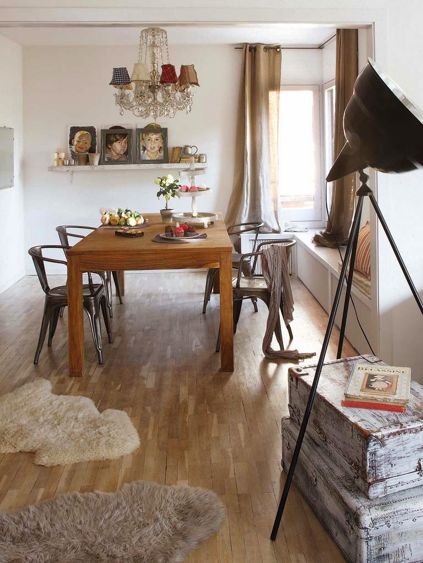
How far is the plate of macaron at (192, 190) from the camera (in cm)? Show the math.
Endpoints: (178, 190), (210, 190)
Real size ≈ 28.8 cm
Size in the image = 210 − 178 = 32 px
Focal length ≈ 590 px
Distance = focal length × real size ÷ size in the image = 590 × 28.8 ÷ 32 = 531.0 cm
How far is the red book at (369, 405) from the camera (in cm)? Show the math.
Endpoints: (341, 402), (405, 409)
Real size ≈ 22.6 cm
Size in the image = √((405 − 341)² + (409 − 402)²) = 64 px
Distance = focal length × real size ÷ size in the image = 590 × 22.6 ÷ 64 = 208.3 cm
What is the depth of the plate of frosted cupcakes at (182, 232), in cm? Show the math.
Endpoints: (161, 234), (199, 234)
Real size ≈ 27.4 cm
Size in the image = 199 − 161 = 38 px
Distance = focal length × real size ÷ size in the image = 590 × 27.4 ÷ 38 = 425.4 cm
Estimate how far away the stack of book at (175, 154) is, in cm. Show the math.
Endpoints: (176, 146), (176, 163)
Real size ≈ 20.8 cm
Size in the image = 163 − 146 = 17 px
Distance = focal length × real size ÷ size in the image = 590 × 20.8 ÷ 17 = 721.9 cm
